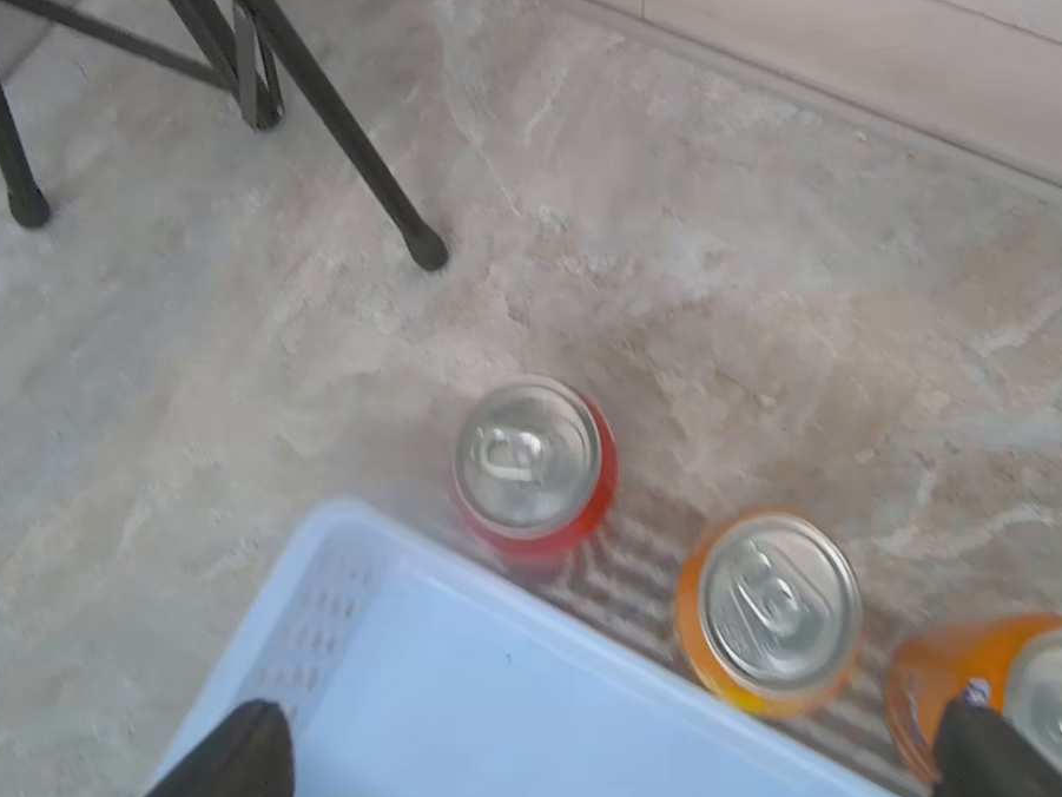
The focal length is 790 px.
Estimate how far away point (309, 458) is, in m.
0.41
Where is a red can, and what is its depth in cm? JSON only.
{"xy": [531, 476], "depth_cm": 28.9}
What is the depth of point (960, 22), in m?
0.40
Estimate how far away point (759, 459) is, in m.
0.41
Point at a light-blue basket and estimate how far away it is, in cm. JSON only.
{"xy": [539, 796], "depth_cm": 34.6}
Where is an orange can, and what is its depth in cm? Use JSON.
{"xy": [766, 585], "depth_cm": 27.1}
